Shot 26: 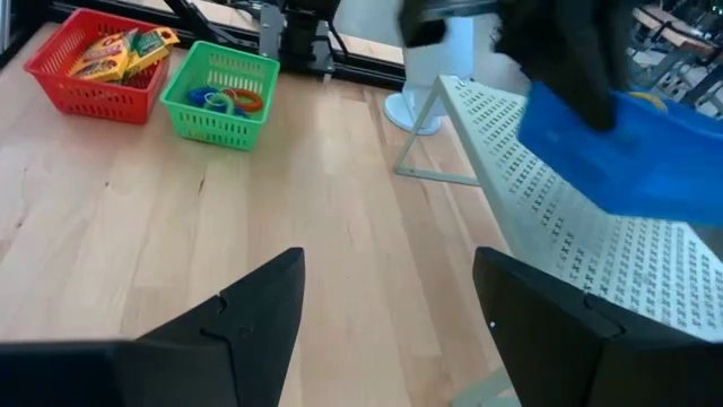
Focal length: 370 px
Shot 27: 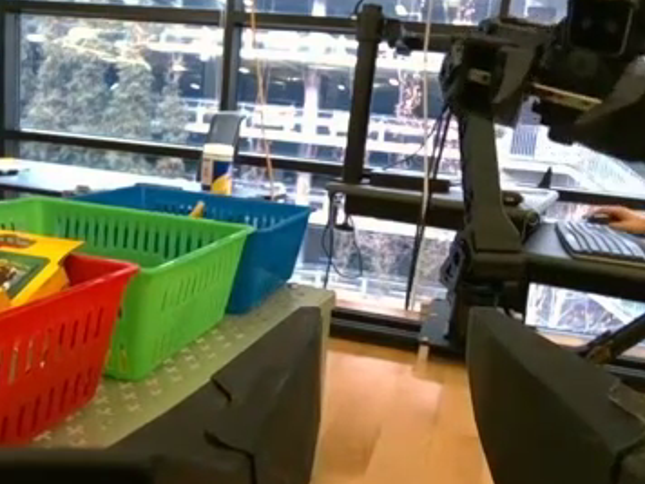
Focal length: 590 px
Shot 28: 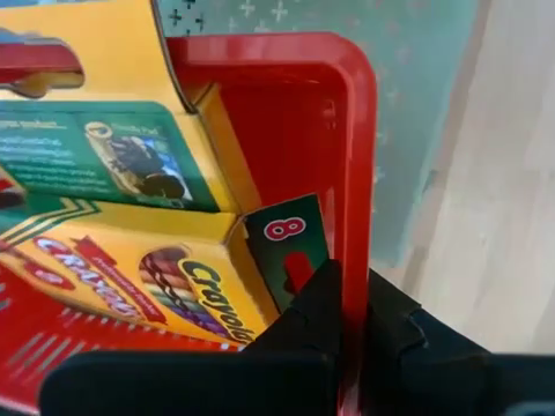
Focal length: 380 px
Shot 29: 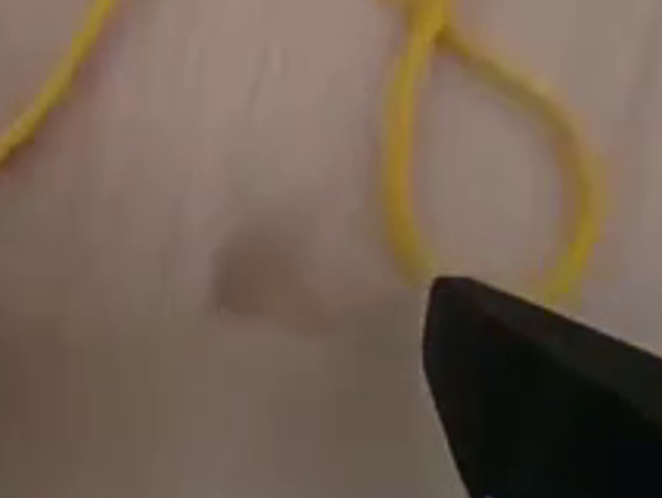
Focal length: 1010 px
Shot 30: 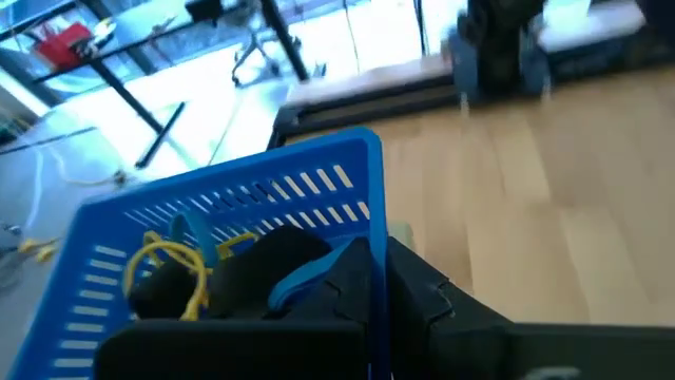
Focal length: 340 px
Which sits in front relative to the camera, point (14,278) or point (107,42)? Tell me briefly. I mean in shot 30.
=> point (107,42)
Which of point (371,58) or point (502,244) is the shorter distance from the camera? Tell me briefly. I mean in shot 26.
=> The closer one is point (502,244).
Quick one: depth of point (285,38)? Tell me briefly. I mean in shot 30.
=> That's 207.5cm.
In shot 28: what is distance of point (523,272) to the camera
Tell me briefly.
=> I'd estimate 27.2cm.
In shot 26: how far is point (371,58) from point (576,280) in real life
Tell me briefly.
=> Somewhere around 56.7cm.
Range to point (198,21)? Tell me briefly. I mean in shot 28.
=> Maybe 34.8cm.
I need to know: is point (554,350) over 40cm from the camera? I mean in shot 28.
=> no
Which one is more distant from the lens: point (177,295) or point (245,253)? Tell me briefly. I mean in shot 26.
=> Point (245,253) sits farther back.
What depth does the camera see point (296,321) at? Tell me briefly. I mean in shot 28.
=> It's 6.7cm away.
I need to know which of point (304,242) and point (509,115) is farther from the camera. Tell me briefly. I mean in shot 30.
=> Looks like point (509,115).
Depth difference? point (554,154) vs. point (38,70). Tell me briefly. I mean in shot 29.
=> It's 2.3cm deeper.
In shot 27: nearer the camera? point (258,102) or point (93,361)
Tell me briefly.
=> Point (93,361) sits closer.
